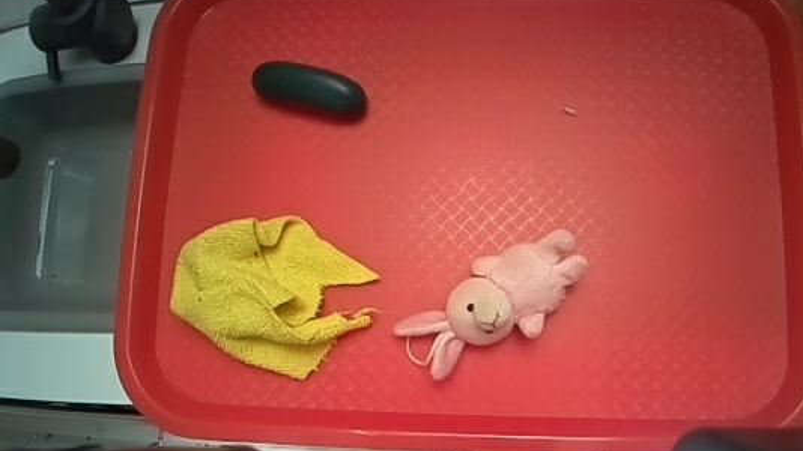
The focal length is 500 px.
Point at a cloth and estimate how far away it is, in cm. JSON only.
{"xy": [256, 292], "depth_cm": 28.6}
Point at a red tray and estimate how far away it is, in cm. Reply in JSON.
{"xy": [496, 412], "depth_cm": 28.8}
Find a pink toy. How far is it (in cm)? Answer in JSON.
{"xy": [496, 298], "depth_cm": 27.6}
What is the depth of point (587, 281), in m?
0.294
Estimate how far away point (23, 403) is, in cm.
31.5
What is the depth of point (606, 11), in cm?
30.9
